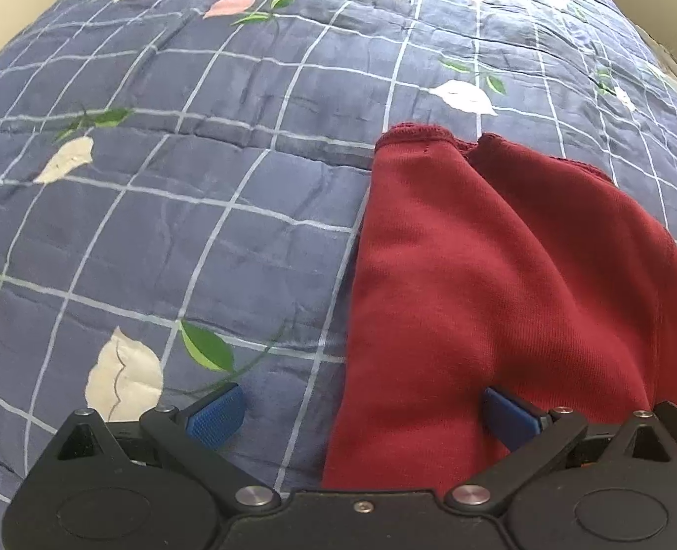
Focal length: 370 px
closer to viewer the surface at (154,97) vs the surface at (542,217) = the surface at (542,217)
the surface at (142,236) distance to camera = 178mm
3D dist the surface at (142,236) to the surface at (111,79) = 158mm
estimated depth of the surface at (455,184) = 167mm
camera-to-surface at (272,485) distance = 145mm
